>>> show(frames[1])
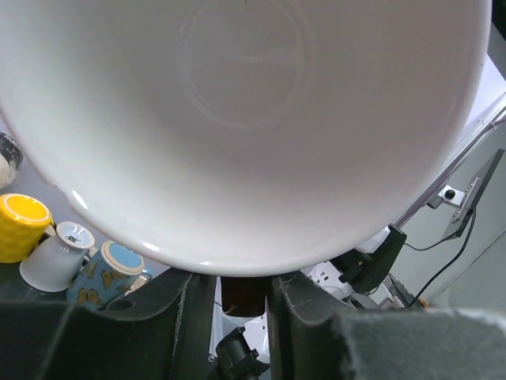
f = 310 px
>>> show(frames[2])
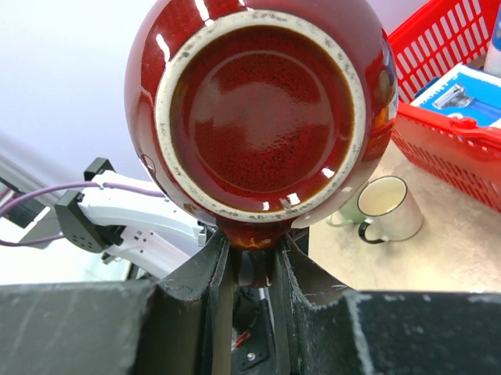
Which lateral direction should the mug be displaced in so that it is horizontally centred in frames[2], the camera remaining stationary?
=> Left.
